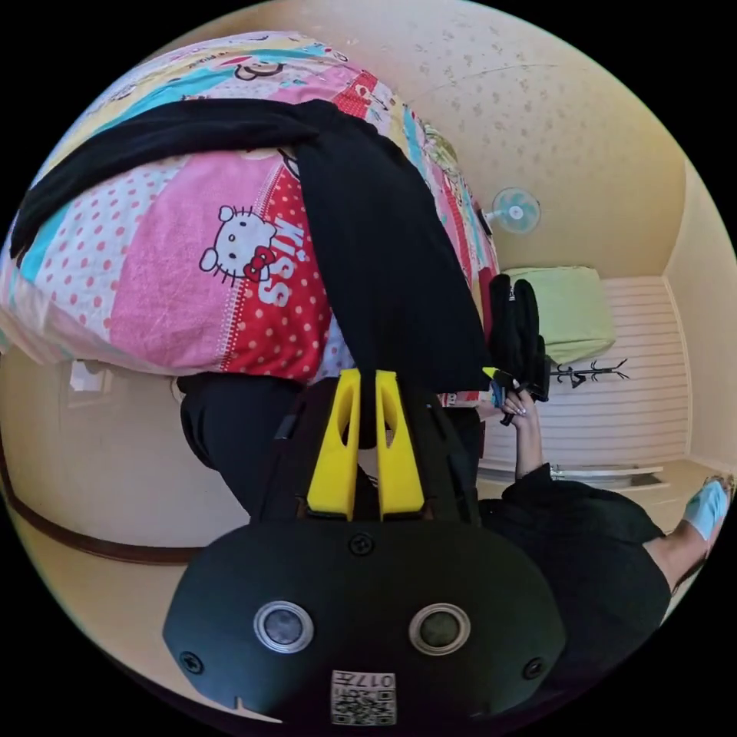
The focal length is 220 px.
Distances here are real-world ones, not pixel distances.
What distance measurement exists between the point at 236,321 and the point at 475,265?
0.96 meters

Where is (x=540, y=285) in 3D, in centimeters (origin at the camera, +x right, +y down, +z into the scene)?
(173.4, -93.8, 171.7)

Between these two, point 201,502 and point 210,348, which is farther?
point 201,502

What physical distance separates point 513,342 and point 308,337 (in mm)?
657

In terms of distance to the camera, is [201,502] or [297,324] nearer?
[297,324]

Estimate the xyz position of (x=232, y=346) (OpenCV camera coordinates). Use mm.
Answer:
(-128, -28, 173)

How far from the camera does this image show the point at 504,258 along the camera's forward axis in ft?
5.79

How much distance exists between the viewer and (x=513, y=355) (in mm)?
628

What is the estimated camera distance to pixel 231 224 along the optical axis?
146 mm

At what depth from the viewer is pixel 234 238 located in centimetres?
15.0

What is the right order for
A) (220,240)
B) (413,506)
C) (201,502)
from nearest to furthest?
(413,506)
(220,240)
(201,502)

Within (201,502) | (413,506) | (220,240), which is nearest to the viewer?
(413,506)

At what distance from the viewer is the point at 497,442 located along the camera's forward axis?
234.5cm

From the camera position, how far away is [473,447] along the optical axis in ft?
2.00

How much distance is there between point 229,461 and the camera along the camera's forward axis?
0.19m

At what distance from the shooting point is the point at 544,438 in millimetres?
1895

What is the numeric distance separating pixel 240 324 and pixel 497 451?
288.5cm

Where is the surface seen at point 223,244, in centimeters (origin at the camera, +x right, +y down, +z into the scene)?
(-13.3, -11.8, 14.3)

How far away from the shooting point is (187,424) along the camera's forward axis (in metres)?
0.21

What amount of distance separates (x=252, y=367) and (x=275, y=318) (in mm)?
55

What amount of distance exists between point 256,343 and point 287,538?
0.598 feet

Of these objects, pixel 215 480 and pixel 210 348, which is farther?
pixel 215 480
